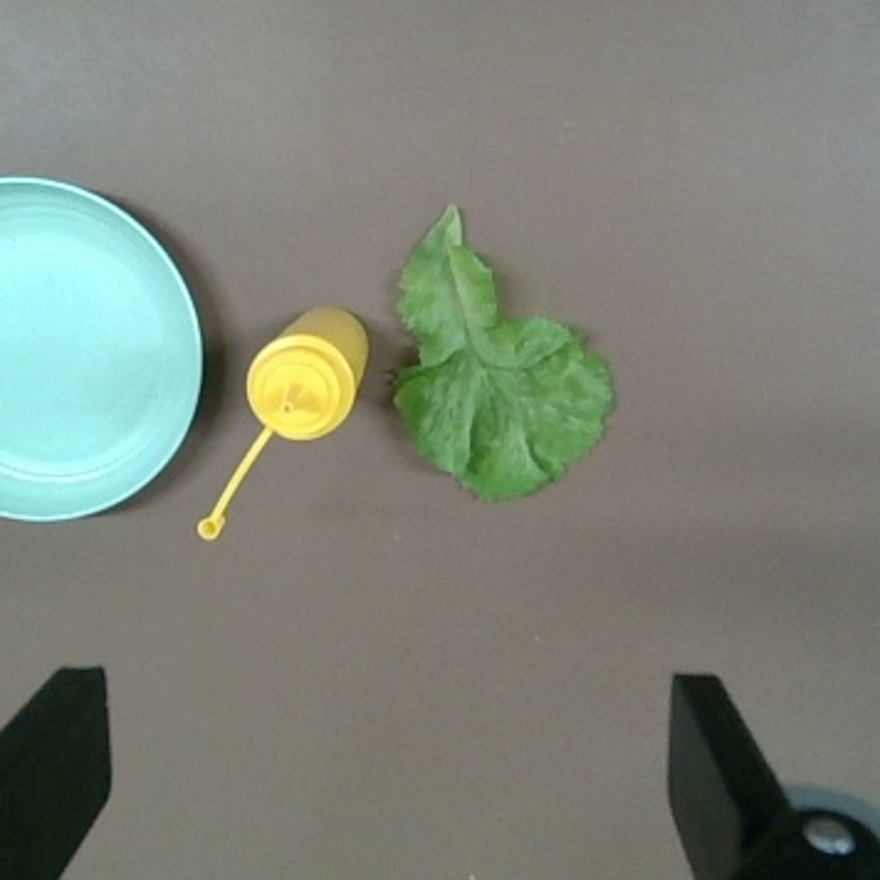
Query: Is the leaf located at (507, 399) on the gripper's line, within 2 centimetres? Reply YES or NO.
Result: NO
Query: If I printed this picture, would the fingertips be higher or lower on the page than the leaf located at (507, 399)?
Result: lower
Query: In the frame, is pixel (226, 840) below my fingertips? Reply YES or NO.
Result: YES
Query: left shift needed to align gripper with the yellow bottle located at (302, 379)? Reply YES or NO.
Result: YES
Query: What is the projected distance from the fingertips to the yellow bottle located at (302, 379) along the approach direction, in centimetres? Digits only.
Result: 25.1
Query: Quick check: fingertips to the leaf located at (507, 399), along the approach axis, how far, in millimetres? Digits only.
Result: 391
